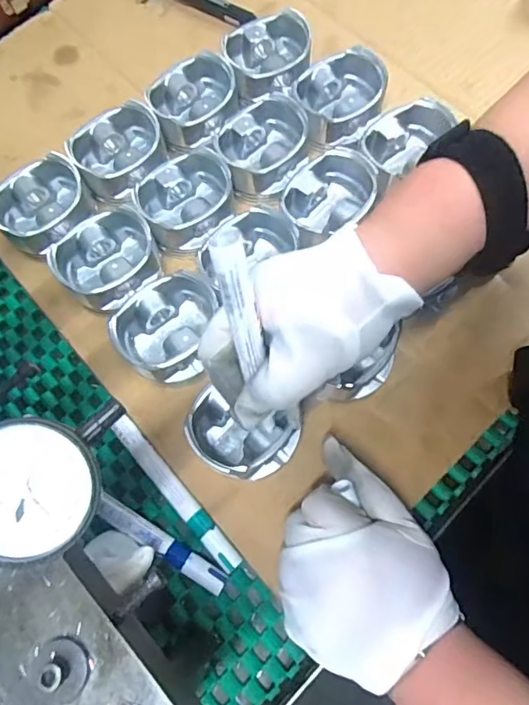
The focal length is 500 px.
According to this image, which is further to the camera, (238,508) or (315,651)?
(238,508)

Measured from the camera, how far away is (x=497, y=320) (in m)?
0.391

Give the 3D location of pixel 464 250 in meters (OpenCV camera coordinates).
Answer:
(0.096, -0.049, 0.244)

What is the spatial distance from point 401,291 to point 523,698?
0.701ft

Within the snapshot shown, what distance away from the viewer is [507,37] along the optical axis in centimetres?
47.3

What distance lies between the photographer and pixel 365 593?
0.286 meters

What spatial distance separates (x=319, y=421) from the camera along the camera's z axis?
1.209 feet

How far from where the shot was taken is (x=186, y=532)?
1.167ft

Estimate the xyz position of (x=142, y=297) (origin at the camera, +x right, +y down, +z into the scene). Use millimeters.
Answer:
(-88, -39, 360)

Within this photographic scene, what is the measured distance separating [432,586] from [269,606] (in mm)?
115

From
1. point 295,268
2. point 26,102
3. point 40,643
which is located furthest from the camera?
point 26,102

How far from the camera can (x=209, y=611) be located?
1.125 feet

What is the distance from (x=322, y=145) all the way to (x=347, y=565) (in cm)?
32.3

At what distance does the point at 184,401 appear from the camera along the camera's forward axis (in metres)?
0.379

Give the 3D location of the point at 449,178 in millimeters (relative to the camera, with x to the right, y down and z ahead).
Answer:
(87, -81, 236)

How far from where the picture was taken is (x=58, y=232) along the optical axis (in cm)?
40.0

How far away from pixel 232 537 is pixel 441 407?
0.574ft

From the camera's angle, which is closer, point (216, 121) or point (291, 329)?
point (291, 329)

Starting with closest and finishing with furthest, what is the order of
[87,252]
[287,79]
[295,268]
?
[295,268] < [87,252] < [287,79]

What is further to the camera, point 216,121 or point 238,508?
point 216,121

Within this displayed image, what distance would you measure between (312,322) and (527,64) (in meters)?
0.392

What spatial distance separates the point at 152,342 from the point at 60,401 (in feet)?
0.294

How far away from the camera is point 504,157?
0.234 m
